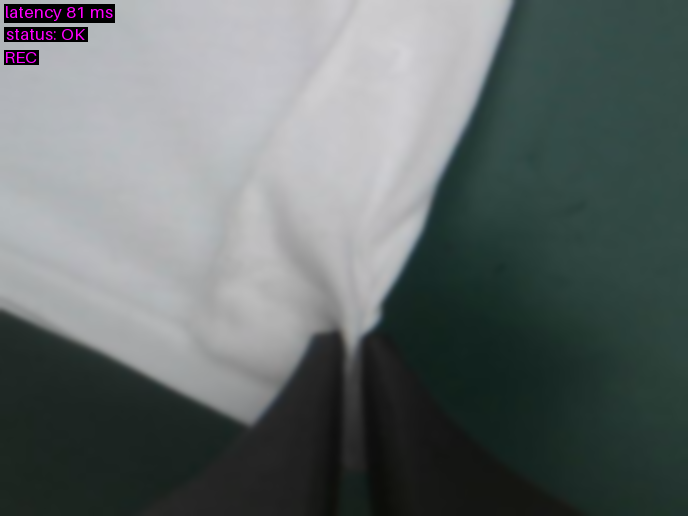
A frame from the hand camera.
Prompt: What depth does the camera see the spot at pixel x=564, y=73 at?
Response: About 18.1 cm

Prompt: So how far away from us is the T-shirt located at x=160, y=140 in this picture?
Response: About 20.2 cm

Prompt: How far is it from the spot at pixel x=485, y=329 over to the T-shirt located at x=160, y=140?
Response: About 13.8 cm

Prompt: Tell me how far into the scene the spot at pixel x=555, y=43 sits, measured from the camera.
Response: About 18.2 cm

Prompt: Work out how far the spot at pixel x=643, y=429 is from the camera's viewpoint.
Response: About 17.2 cm

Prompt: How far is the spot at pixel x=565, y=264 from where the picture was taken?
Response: About 17.8 cm

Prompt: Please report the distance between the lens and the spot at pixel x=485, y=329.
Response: About 18.2 cm

